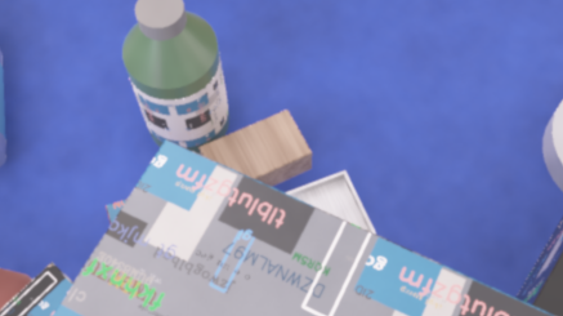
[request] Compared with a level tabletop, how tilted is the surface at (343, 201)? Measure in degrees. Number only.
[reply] 0
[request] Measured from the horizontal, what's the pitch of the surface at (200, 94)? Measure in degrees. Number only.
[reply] 90
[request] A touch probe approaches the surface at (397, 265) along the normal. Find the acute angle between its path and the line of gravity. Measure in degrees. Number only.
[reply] 0
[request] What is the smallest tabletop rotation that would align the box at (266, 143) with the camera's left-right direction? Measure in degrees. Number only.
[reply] 26
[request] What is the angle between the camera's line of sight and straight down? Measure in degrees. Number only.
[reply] 26
